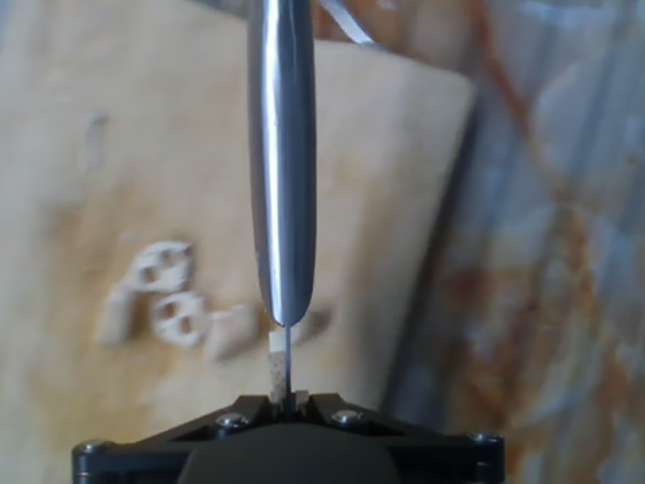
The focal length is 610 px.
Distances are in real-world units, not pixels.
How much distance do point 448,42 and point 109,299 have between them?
220 millimetres

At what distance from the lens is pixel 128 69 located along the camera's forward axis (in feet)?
0.944

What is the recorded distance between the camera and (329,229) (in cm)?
31.2

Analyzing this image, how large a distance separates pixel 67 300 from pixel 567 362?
282mm

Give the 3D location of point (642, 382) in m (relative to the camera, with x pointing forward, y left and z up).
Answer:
(0.375, -0.193, -0.084)

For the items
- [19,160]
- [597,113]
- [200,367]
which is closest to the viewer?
[19,160]

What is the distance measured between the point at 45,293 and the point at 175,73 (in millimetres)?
126

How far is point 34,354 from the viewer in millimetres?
300

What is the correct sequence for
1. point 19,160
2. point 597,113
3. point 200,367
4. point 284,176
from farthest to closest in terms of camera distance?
point 597,113, point 200,367, point 19,160, point 284,176

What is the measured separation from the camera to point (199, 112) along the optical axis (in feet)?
0.970

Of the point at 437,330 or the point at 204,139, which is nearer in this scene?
the point at 204,139

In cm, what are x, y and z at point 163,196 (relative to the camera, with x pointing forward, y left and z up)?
(29.8, 7.9, 2.2)

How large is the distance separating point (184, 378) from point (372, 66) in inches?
7.31

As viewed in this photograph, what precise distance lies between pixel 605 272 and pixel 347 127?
7.01 inches

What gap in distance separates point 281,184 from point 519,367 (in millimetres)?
262

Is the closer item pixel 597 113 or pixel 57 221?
pixel 57 221

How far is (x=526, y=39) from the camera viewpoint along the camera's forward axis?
333mm

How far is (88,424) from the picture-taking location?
0.310 metres

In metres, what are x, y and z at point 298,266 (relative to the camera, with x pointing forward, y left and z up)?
(0.155, 0.006, -0.006)

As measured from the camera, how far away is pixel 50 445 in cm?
31.0

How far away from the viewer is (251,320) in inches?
12.30

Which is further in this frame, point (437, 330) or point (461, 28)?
point (437, 330)

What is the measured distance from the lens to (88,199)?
11.53 inches
